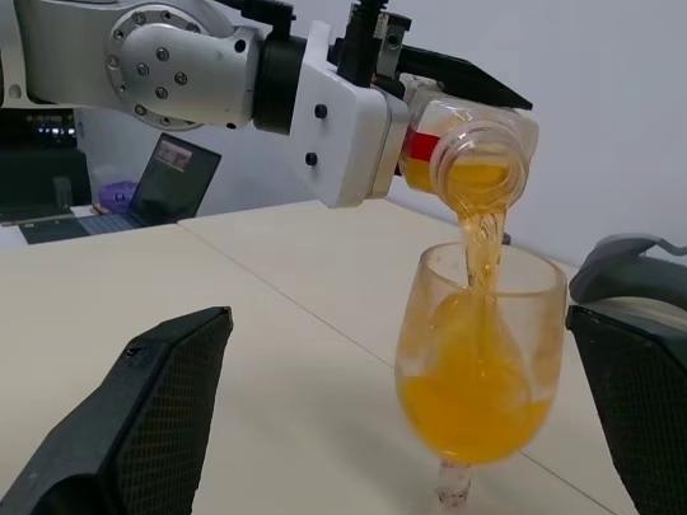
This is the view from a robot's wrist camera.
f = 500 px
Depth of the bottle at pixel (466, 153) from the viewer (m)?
0.193

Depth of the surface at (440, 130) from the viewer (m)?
0.199

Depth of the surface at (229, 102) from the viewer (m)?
0.229

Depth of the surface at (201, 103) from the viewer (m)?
0.229

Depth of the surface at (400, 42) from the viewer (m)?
0.217

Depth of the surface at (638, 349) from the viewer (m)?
0.078

